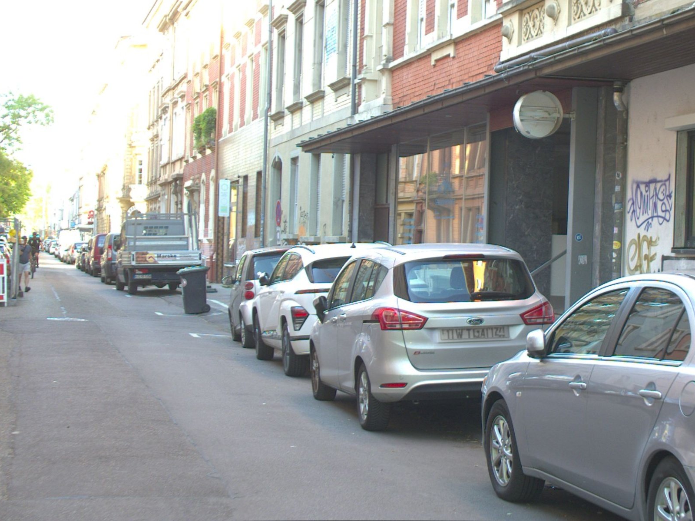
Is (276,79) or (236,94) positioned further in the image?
(236,94)

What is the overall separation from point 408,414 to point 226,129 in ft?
147

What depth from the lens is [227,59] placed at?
57.2 m

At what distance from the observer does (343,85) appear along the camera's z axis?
112 feet

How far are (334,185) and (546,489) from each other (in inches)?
1050

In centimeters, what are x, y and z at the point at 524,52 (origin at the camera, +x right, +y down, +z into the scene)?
(252, -295, 2123)

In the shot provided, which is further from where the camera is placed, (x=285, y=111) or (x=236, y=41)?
(x=236, y=41)

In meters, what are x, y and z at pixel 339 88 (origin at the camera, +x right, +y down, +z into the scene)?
(-0.19, -4.02, 35.12)

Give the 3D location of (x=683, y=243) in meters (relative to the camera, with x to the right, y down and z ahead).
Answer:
(3.62, -0.18, 16.01)

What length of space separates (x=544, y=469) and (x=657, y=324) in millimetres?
1587

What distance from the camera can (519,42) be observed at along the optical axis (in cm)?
2143

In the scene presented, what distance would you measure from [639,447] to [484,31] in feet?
54.8

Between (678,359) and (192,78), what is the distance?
6295 centimetres

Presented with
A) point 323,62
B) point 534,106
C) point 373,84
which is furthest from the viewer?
point 323,62

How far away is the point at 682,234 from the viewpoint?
16028 millimetres

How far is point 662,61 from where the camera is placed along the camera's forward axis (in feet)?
49.7

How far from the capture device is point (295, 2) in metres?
42.1

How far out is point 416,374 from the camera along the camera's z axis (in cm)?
1225

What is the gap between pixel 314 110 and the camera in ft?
126

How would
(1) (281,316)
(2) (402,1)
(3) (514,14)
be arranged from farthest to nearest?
(2) (402,1) → (3) (514,14) → (1) (281,316)

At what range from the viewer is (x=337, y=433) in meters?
12.6

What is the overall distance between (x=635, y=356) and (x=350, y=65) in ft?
88.5

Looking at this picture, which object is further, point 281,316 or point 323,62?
point 323,62
